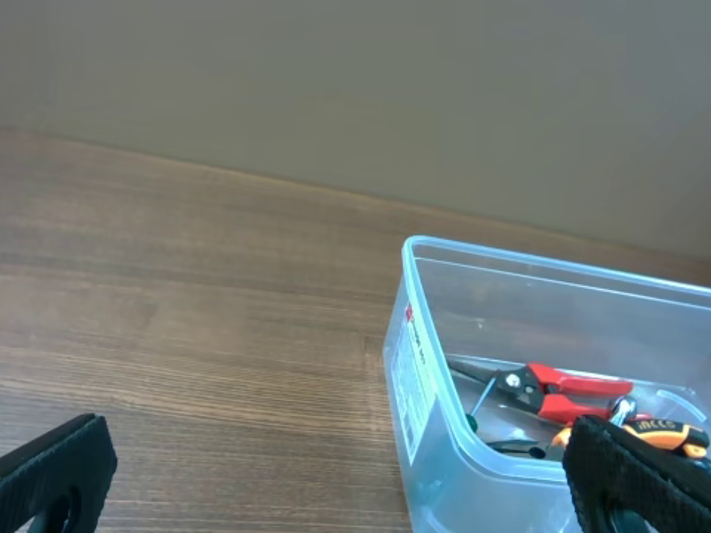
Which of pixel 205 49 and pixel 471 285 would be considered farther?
pixel 205 49

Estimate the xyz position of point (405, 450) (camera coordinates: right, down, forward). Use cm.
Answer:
(2.9, 10.9, 28.4)

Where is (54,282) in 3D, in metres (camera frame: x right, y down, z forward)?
(-0.226, 0.012, 0.353)

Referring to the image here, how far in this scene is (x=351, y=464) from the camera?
28.6 centimetres

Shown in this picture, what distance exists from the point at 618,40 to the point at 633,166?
0.548ft

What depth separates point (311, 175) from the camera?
0.620 meters

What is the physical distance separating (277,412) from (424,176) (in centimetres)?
41.1

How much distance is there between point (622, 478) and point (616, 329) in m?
0.355

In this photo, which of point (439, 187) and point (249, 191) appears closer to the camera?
point (249, 191)

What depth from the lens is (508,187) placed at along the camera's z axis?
644mm

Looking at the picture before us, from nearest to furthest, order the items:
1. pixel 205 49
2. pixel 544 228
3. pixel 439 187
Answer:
pixel 205 49
pixel 439 187
pixel 544 228

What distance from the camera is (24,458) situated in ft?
0.232

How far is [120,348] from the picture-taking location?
316 millimetres

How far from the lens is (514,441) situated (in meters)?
0.319

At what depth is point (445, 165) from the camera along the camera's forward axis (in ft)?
2.040

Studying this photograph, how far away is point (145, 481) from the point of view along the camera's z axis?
246 mm

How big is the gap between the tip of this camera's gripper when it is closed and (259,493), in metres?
0.190

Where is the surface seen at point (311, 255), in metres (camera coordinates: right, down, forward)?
(-0.043, -0.011, 0.474)

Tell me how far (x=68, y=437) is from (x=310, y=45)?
0.531 m

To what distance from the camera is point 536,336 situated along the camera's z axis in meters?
0.389

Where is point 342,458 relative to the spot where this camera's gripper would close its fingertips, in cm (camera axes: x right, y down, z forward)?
(-0.4, 8.1, 19.2)

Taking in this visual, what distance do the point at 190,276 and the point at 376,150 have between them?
0.306 meters

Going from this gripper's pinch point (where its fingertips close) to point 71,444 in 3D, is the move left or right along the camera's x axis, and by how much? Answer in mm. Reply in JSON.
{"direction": "left", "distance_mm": 45}

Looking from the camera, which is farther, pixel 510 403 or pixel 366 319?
pixel 366 319

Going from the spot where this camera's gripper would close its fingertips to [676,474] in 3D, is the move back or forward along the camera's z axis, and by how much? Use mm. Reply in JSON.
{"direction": "back", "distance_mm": 26}

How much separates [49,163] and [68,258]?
0.617 ft

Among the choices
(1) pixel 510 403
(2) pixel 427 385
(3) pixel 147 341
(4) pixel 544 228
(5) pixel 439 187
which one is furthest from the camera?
(4) pixel 544 228
